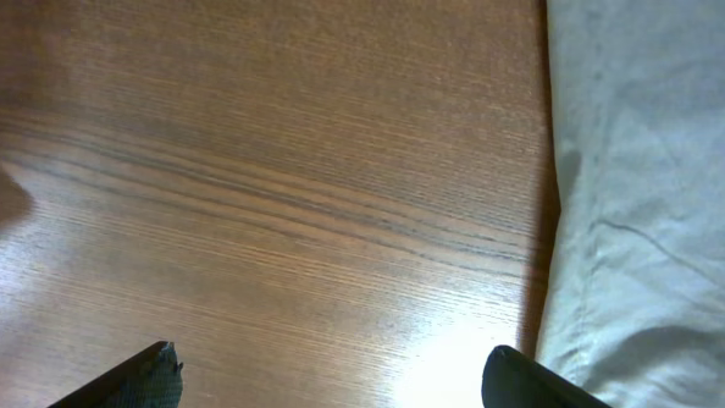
Is the wrinkled khaki-grey cloth garment located at (640,183) leftward or rightward of the gripper?

right

Give the depth of the wrinkled khaki-grey cloth garment located at (640,183) relative to the camera. Use inches.

8.6 inches

